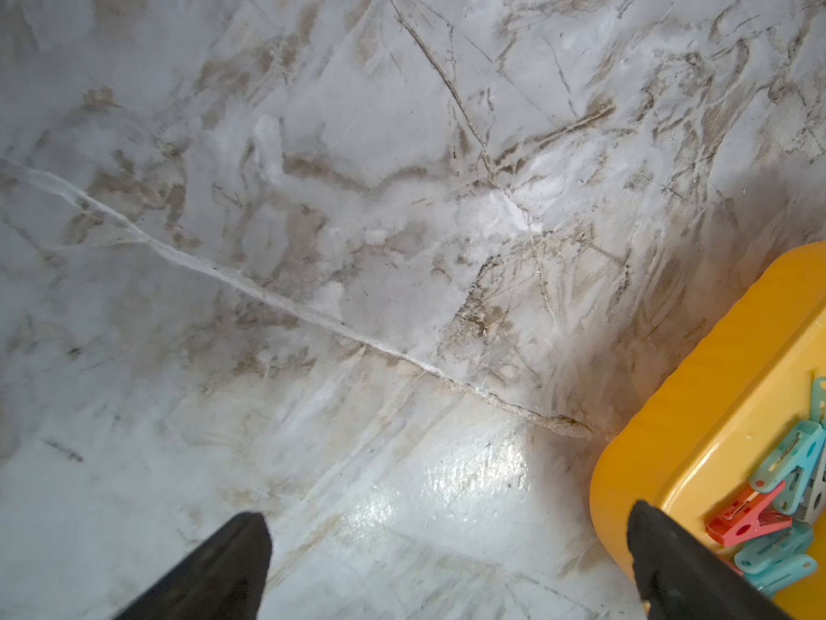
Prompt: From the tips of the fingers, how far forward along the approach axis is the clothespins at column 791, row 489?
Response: Looks like 107 mm.

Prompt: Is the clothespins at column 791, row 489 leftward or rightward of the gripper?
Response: right

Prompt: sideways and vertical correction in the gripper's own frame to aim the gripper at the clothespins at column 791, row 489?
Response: Shift 220 mm to the right and 118 mm down.

